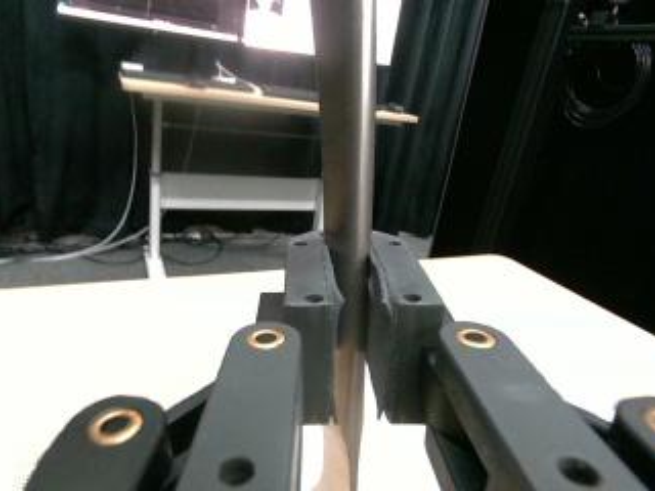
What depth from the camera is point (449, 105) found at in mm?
2458

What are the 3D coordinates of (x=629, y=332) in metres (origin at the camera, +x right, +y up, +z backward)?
(0.339, -0.098, -0.519)

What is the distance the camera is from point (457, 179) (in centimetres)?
146.2

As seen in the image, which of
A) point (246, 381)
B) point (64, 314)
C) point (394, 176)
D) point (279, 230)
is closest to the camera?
point (246, 381)

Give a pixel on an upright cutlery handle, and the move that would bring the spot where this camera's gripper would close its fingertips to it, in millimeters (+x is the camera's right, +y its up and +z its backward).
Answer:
(344, 134), offset (1, 30, 23)

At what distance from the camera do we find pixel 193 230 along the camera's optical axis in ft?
6.83

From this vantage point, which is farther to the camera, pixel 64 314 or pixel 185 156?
pixel 185 156

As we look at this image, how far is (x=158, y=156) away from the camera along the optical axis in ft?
5.32

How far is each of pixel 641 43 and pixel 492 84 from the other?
0.36 metres

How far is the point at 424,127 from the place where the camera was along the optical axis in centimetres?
243.8

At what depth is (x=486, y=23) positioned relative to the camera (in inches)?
52.04

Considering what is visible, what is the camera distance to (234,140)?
192.9 cm

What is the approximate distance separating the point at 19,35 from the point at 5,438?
180.4 cm

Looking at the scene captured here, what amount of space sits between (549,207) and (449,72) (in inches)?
48.57

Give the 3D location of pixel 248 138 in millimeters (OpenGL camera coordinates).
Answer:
(-351, 476, -1950)

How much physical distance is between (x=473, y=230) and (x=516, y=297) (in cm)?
101.4

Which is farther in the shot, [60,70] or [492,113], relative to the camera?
[60,70]

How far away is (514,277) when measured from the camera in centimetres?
61.6
